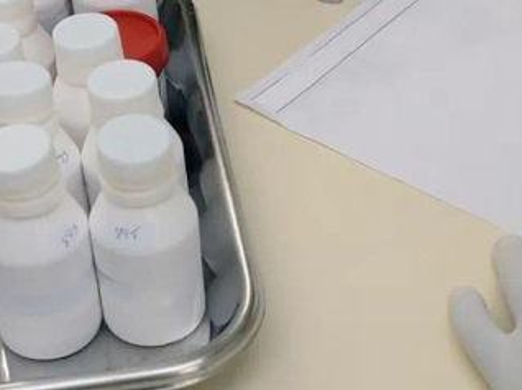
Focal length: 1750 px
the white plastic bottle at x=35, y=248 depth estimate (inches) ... 28.0
